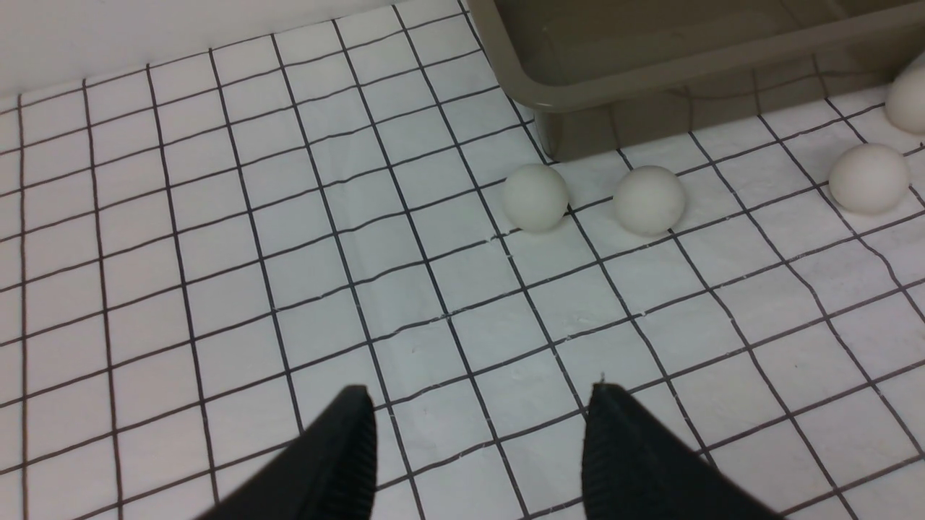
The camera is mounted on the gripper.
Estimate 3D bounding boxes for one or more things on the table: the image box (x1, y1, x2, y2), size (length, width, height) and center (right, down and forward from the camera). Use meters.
1. white ball: [829, 144, 911, 215], [0.037, 0.026, 0.037], [0.236, -0.045, 0.385] m
2. white ball: [614, 166, 686, 236], [0.038, 0.030, 0.036], [0.109, -0.030, 0.386] m
3. white ball: [503, 164, 569, 233], [0.036, 0.028, 0.035], [0.043, -0.034, 0.394] m

